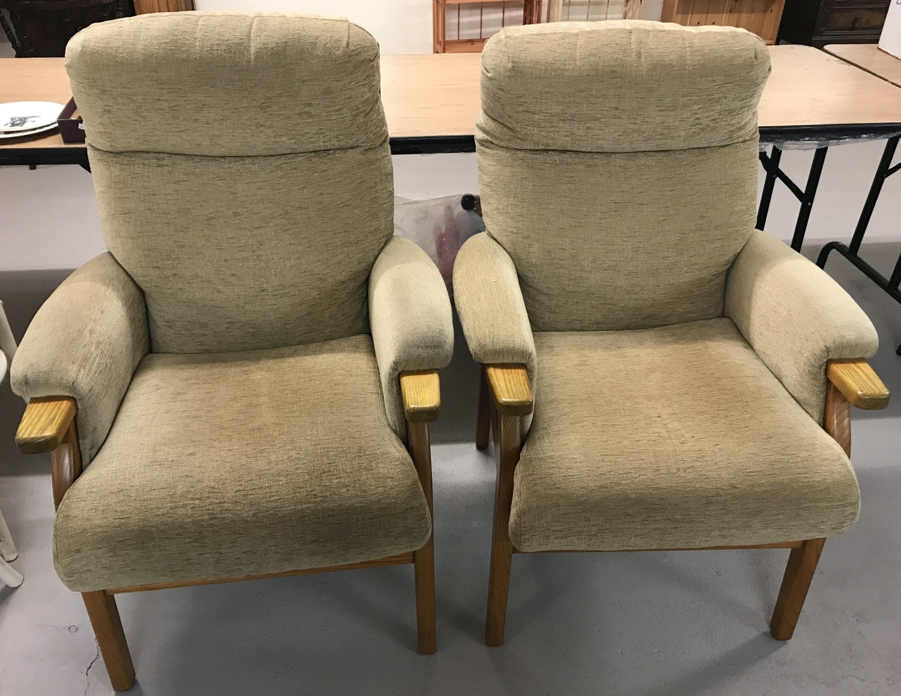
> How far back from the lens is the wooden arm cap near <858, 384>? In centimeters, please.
About 152.4 cm.
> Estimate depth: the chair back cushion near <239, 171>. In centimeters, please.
About 172.4 cm.
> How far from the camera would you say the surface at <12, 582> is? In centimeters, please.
About 178.6 cm.
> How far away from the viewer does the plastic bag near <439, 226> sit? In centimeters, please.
About 242.5 cm.
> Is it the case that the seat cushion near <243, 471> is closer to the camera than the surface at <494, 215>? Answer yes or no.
Yes.
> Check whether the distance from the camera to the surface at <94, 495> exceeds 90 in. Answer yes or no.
No.
